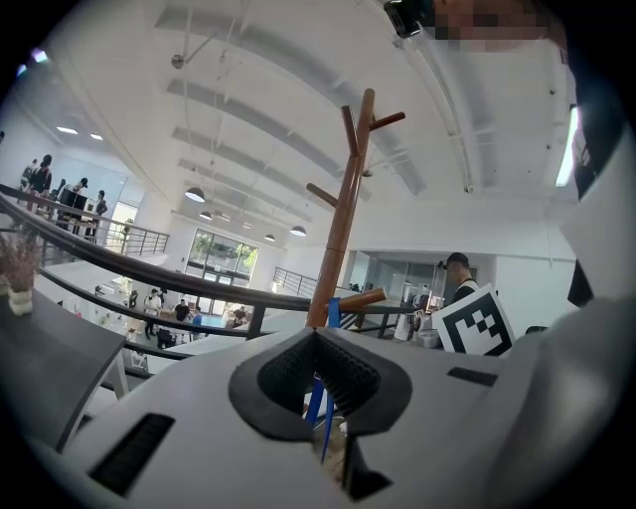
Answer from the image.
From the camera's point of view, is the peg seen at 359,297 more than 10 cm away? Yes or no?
Yes.
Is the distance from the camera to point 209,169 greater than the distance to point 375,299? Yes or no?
Yes.
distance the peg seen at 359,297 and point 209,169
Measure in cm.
574 cm or so.
